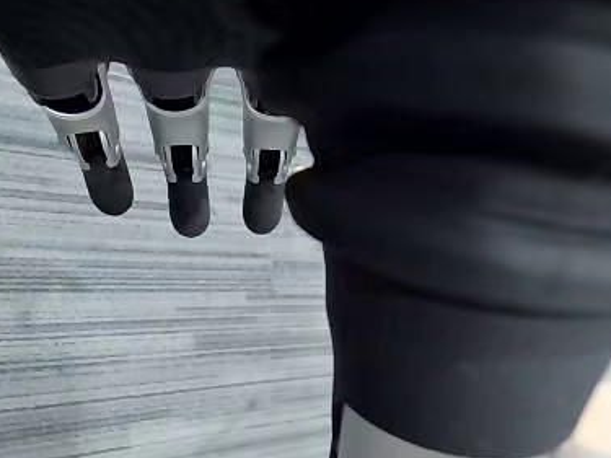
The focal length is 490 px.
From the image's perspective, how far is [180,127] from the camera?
0.514 feet

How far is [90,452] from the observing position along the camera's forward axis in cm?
55.1

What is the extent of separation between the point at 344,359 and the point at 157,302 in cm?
60.5

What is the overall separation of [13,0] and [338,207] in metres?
0.055

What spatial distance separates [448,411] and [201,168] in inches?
5.35

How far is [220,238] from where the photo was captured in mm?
713

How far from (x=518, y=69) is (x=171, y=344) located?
25.13 inches

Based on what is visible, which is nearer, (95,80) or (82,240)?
(95,80)

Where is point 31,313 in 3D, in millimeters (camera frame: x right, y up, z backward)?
(-322, -99, -558)

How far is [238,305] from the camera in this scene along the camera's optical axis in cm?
69.9

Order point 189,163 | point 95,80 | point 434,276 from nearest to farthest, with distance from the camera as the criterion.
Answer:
point 434,276 < point 95,80 < point 189,163

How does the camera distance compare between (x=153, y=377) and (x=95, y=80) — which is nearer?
(x=95, y=80)

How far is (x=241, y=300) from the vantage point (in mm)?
705

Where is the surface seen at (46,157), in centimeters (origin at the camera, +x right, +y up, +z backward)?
(-32.2, 8.7, -61.5)

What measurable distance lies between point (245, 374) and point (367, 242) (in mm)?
656

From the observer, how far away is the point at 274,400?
2.269ft

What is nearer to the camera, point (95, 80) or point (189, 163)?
point (95, 80)

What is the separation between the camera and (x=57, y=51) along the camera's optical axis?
0.083 m

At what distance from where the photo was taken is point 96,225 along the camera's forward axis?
0.623 meters

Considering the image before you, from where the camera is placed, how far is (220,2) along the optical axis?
0.066 meters

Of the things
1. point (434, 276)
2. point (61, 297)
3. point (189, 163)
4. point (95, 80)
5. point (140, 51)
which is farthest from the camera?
point (61, 297)

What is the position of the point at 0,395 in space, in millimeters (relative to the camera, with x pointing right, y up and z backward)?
(-343, -186, -521)

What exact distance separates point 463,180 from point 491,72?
0.035 ft
